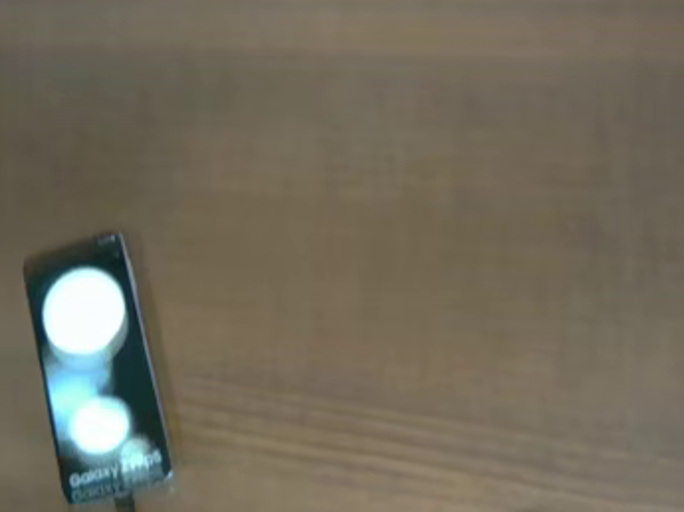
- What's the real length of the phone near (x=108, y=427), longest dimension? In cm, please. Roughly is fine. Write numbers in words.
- Seventeen centimetres.
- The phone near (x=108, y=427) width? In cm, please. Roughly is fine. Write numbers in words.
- Seven centimetres.
